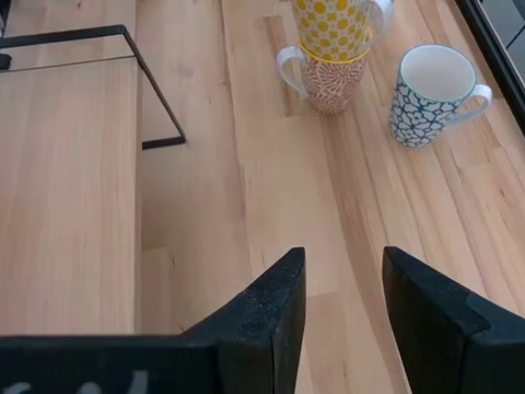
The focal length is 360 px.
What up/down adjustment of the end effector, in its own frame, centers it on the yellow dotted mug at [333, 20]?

up by 10.0 cm

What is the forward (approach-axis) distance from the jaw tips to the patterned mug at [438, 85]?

33.7 cm

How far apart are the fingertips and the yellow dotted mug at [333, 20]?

31.2 cm

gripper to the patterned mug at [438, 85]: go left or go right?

right

